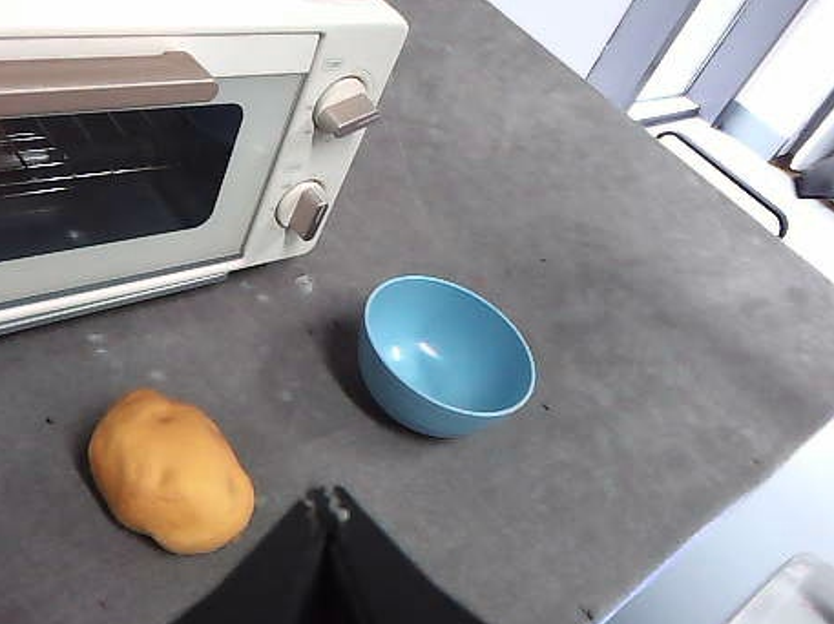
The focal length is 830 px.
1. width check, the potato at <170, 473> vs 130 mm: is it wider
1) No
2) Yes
1
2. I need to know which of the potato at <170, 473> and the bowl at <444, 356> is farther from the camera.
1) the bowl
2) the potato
1
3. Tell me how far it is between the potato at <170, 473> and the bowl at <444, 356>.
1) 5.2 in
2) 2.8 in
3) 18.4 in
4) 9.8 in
4
